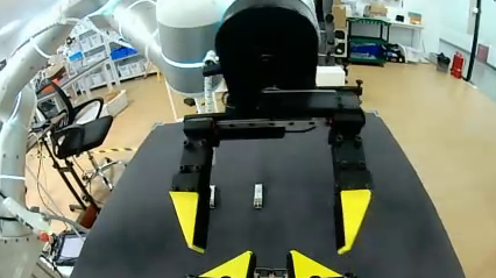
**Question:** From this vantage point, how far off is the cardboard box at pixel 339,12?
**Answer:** 267.9 cm

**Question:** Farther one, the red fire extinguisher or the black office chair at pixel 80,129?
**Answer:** The red fire extinguisher

